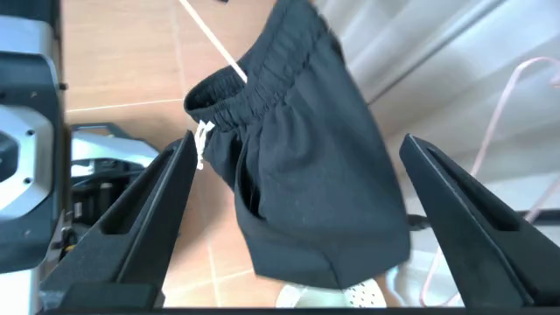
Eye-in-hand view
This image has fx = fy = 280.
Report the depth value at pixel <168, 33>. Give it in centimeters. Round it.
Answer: 139 cm.
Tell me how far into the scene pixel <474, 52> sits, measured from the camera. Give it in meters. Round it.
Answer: 0.81 m.
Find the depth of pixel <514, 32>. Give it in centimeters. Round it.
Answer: 70 cm.
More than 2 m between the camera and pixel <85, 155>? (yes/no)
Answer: No.
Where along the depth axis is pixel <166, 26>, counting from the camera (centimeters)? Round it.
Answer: 140 cm.
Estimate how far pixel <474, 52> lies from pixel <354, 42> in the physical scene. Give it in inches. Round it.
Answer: 23 in.
